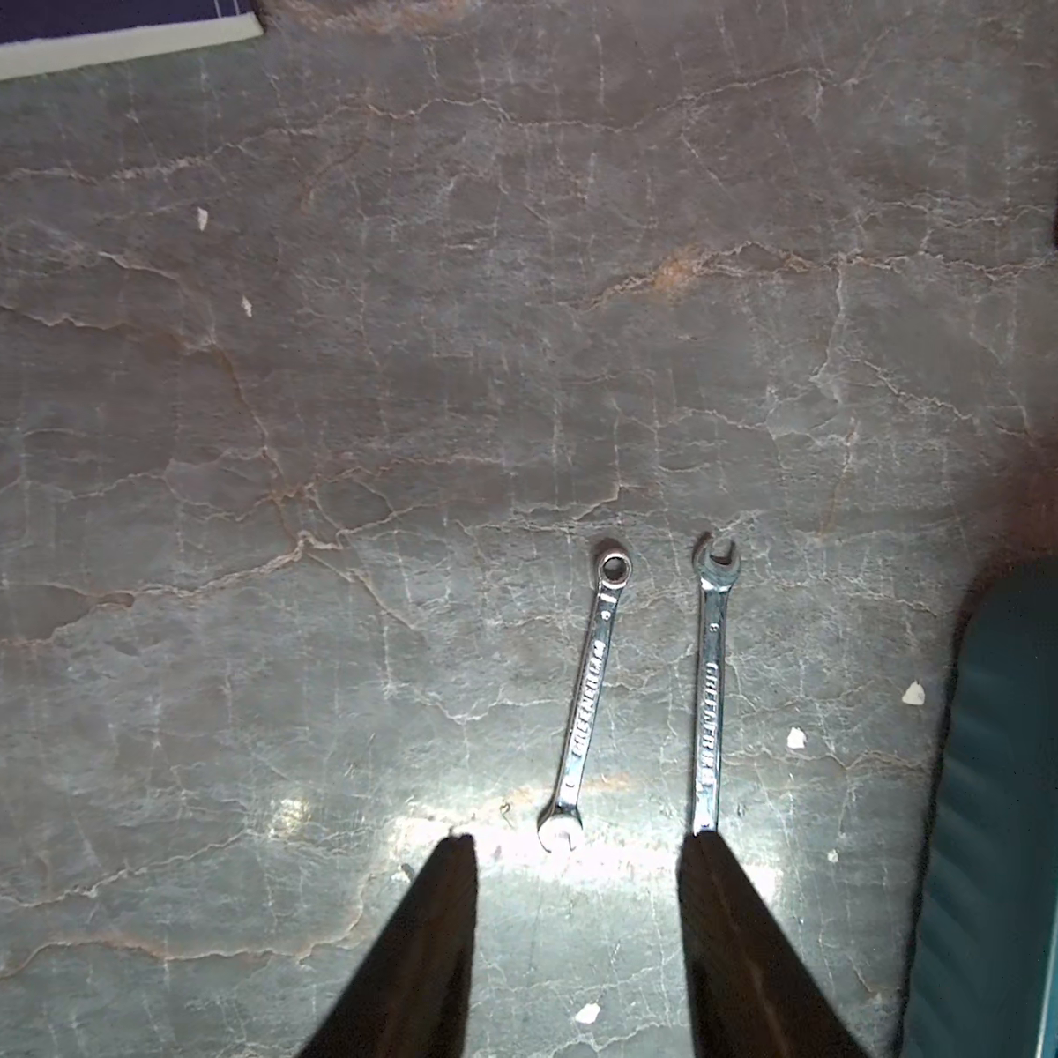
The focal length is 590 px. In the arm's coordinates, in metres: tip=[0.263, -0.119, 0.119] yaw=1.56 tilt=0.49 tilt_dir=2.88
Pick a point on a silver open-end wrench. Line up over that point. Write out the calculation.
Silver open-end wrench: at (558, 821)
Spot straight below the gripper: (537, 681)
Gap right in the image ≈ 0.006 m
Gap up in the image ≈ -0.045 m
Image right, in the arm's axes = (cos(yaw), sin(yaw)) = (cos(1.56), sin(1.56)) = (0.011, 1.000)
Image up, in the arm's axes = (-sin(yaw), cos(yaw)) = (-1.000, 0.011)
Move = gap right × image right + gap up × image up = 0.006 × (0.011, 1.000) + (-0.045) × (-1.000, 0.011) = (0.045, 0.006) m
New position = tip + move = (0.263, -0.119) + (0.045, 0.006) = (0.308, -0.113) m
Distance to move = √(0.045² + 0.006²) = 0.045 m
Lined up before the move (within 0.02 m)? 0.045 ≥ 0.02, so no
